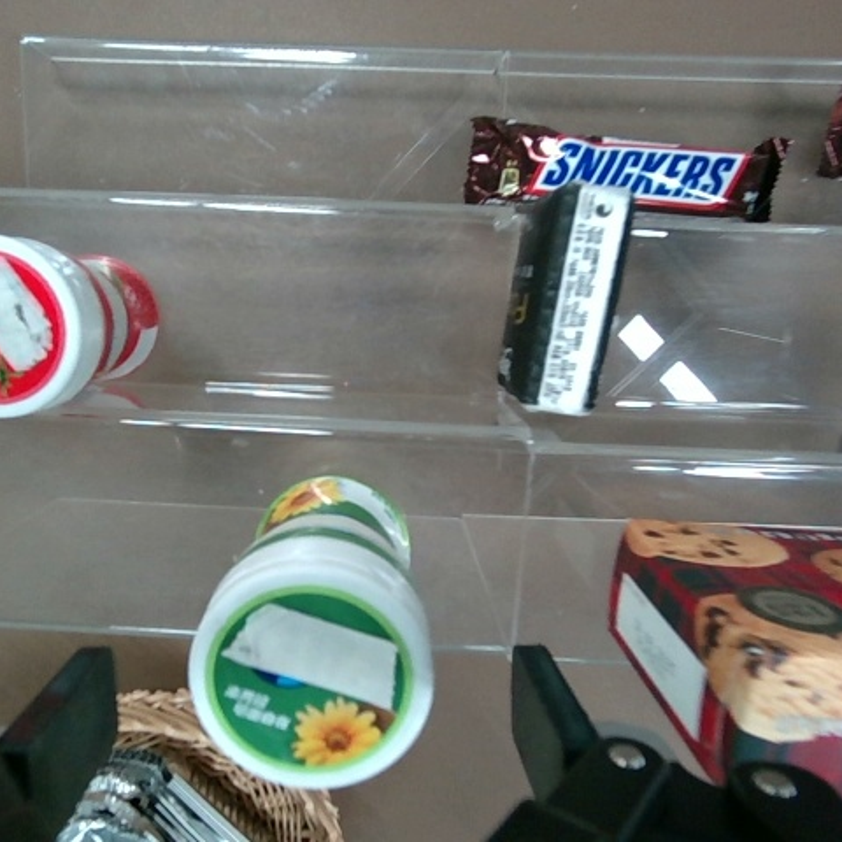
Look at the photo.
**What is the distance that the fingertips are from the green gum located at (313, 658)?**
0.8 centimeters

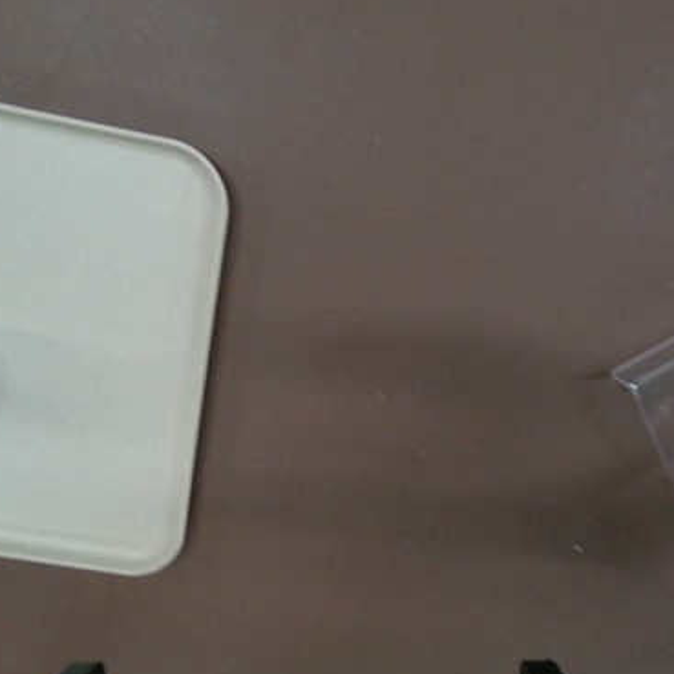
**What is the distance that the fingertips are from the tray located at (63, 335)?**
32.4 centimeters

